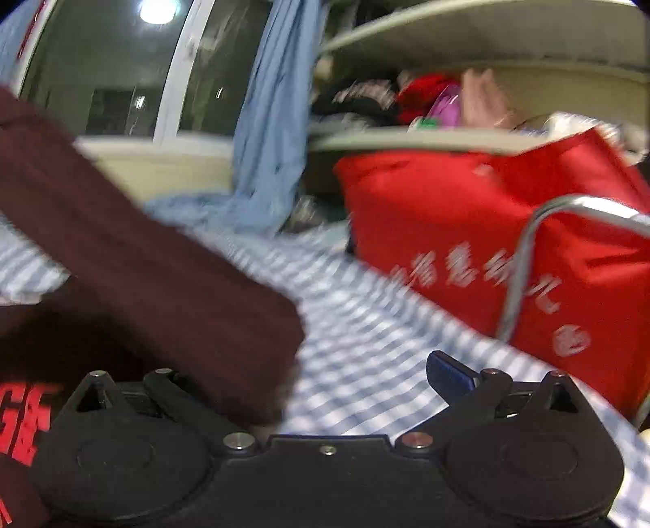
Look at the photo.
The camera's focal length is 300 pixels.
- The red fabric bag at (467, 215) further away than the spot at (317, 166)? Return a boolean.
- false
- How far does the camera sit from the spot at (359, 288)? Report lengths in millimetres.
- about 500 mm
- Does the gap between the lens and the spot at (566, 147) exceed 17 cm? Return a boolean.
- true
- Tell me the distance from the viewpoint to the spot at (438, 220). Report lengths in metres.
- about 0.383 m
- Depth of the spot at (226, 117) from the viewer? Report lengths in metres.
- about 1.197 m
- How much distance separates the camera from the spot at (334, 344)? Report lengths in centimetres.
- about 33.1 cm
